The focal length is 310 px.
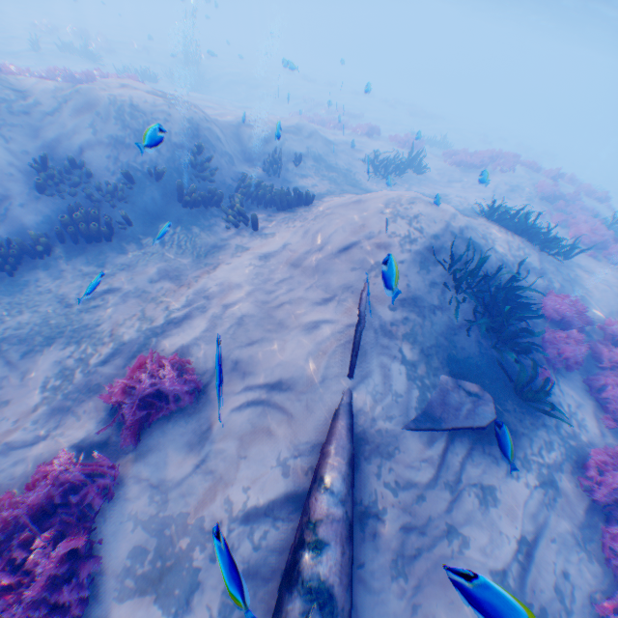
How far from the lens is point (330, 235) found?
7824 millimetres

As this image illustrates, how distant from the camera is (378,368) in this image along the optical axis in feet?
19.1

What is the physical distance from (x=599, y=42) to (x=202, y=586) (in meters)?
69.9

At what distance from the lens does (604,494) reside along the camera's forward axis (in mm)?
5391

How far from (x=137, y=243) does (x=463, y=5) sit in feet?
220

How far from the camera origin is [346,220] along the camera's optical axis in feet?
26.2

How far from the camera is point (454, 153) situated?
20.8 metres

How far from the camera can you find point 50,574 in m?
3.65

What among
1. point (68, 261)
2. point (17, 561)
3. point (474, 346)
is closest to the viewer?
point (17, 561)

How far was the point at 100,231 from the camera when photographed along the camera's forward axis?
7.75 meters

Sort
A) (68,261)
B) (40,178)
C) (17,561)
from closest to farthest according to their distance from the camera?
(17,561), (68,261), (40,178)

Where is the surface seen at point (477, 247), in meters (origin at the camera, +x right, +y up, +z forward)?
(4.33, 1.57, 7.93)

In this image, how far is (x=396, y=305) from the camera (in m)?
6.56

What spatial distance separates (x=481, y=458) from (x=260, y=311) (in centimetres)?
496

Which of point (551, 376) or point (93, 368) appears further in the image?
point (551, 376)

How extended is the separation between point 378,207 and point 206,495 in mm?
7317

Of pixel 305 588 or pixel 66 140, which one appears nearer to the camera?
pixel 305 588

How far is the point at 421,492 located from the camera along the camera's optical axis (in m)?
5.02

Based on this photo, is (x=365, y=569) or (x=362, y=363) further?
(x=362, y=363)

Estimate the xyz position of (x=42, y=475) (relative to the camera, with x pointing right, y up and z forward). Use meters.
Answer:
(-3.79, -2.37, 4.40)

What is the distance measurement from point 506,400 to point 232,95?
36847 millimetres

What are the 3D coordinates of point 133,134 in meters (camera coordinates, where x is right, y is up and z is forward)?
(-5.10, 5.07, 8.98)

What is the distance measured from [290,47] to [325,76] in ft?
102
